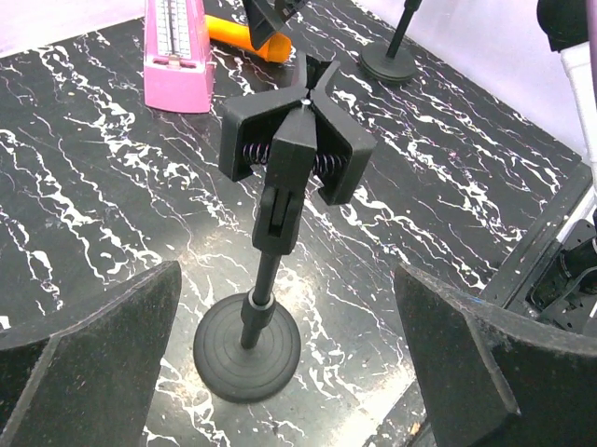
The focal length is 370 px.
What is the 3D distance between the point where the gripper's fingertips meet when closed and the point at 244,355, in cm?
25.4

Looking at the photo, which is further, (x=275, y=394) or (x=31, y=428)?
(x=275, y=394)

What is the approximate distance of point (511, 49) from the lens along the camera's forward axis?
0.651m

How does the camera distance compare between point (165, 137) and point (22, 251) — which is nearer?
point (22, 251)

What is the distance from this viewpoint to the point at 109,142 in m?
0.486

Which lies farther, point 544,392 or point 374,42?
point 374,42

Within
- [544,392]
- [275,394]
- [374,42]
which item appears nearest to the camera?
[544,392]

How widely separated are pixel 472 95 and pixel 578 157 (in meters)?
0.214

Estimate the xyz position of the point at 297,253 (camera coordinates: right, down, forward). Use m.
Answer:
(0.007, 0.033, 0.446)

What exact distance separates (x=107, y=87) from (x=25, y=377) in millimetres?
574

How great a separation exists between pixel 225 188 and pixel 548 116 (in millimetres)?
605

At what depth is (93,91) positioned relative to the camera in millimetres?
527

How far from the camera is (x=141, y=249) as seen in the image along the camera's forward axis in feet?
1.364

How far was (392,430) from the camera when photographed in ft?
1.196

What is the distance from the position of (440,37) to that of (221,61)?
1.459ft

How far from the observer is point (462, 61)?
0.715 metres

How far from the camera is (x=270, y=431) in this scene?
13.52 inches

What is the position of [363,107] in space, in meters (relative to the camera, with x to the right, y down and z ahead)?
(0.120, -0.199, 0.609)

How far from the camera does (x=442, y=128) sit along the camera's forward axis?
0.615m

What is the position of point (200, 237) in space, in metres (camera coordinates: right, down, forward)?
(-0.109, 0.012, 0.436)

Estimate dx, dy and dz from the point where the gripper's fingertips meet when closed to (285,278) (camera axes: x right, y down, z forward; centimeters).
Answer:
(-0.5, 4.3, 27.7)

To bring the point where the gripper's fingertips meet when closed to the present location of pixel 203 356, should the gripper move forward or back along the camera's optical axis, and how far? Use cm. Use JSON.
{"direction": "forward", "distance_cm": 21.6}

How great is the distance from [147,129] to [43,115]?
0.456 feet

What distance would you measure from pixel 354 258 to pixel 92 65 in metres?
0.489

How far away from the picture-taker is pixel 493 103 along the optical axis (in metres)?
0.677

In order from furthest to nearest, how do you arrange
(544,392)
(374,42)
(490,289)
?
(374,42)
(490,289)
(544,392)

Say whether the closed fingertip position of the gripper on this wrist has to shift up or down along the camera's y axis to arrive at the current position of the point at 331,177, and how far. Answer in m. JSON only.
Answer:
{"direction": "up", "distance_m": 0.035}
